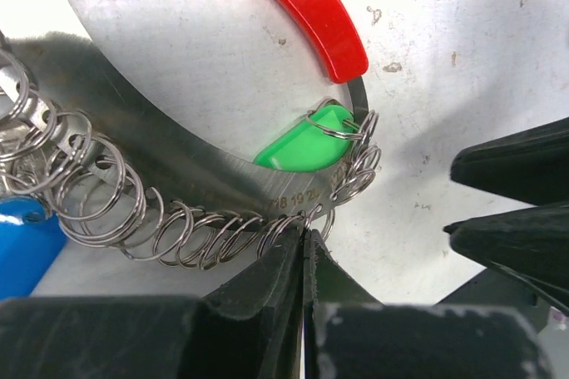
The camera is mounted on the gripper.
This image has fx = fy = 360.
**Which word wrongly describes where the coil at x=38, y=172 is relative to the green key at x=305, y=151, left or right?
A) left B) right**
B)

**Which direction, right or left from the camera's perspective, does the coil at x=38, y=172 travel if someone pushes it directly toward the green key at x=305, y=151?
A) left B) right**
B)

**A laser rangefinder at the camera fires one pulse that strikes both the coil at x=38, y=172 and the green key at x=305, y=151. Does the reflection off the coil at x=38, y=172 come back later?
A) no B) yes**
A)

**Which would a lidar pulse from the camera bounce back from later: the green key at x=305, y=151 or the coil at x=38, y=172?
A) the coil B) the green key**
B)

